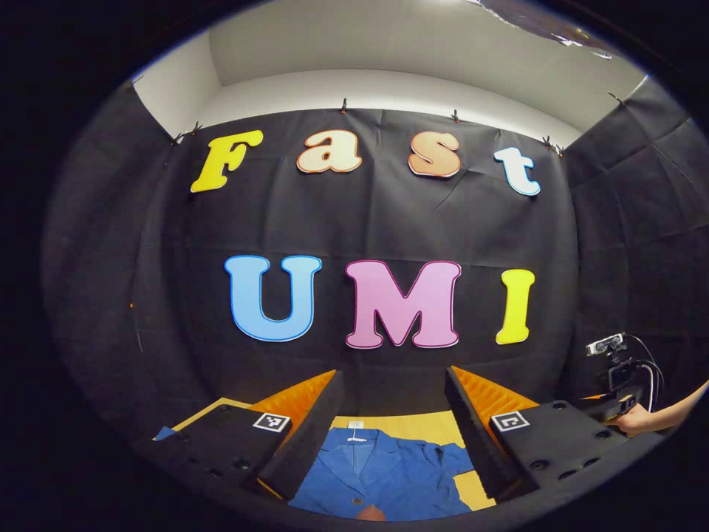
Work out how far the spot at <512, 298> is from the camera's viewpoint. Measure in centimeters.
Looks like 68.8cm.
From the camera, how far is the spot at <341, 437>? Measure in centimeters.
The spot at <341, 437> sits about 50.6cm away.
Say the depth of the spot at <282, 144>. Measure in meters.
I'd estimate 0.801m.
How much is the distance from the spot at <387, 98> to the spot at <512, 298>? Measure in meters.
1.149m or so.
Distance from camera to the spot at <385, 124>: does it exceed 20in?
yes
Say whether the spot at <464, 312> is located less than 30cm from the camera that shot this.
no
